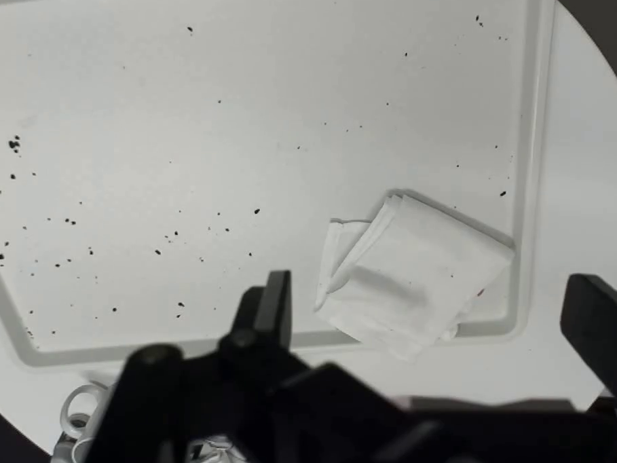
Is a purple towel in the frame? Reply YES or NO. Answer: NO.
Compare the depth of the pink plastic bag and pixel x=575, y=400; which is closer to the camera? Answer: Not found.
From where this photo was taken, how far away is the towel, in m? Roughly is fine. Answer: 0.56
